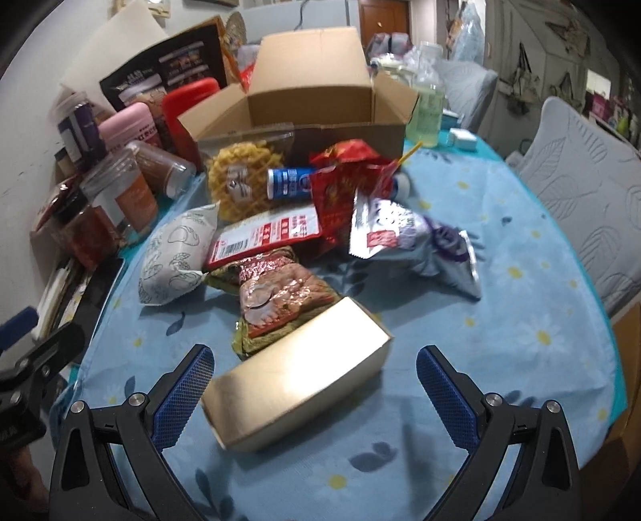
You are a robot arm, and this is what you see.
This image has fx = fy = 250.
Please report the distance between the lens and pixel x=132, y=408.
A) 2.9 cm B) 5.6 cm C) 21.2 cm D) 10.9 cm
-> B
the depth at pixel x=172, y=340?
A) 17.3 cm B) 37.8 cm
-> A
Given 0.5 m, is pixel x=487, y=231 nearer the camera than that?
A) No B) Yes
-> B
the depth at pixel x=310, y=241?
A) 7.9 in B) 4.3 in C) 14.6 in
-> A
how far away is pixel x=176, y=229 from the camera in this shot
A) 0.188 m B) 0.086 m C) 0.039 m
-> A
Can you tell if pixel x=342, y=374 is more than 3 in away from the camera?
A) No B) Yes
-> B
